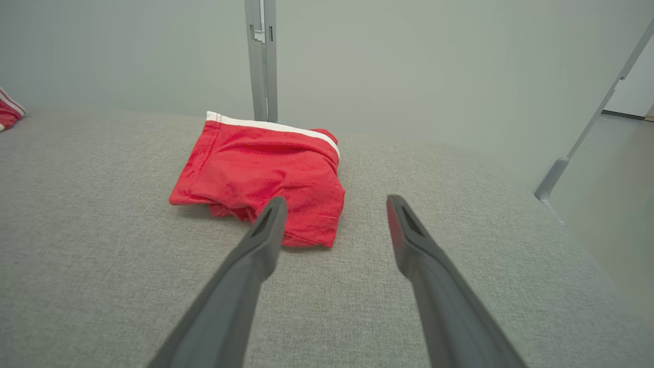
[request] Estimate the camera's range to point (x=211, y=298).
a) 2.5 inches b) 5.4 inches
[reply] a)
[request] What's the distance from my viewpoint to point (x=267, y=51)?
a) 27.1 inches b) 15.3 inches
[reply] a)
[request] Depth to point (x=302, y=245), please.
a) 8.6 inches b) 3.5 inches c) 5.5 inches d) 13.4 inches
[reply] a)
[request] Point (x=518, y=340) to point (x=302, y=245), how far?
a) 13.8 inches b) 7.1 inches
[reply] b)
